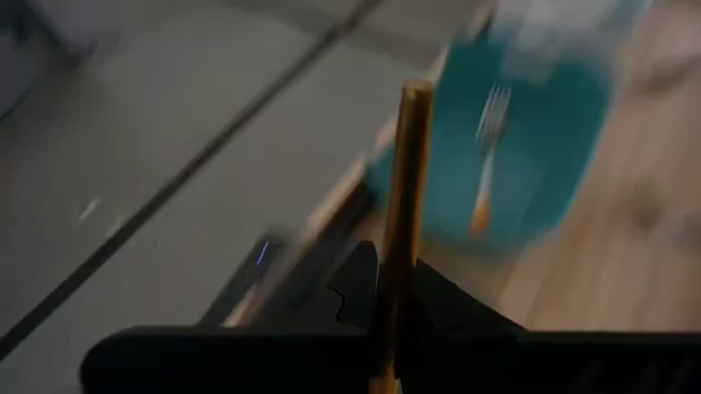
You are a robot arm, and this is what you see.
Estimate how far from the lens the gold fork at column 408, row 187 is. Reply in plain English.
The camera is separated from the gold fork at column 408, row 187 by 0.07 meters.
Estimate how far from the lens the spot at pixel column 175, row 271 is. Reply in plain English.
The camera is separated from the spot at pixel column 175, row 271 by 1.25 meters.
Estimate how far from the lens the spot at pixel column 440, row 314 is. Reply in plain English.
The camera is separated from the spot at pixel column 440, row 314 by 0.06 meters.
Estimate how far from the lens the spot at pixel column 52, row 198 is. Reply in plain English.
The camera is separated from the spot at pixel column 52, row 198 by 1.49 meters.
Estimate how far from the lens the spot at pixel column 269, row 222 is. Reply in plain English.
The camera is separated from the spot at pixel column 269, row 222 by 1.33 meters.
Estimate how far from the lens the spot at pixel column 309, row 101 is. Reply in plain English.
The camera is separated from the spot at pixel column 309, row 101 by 1.67 meters.
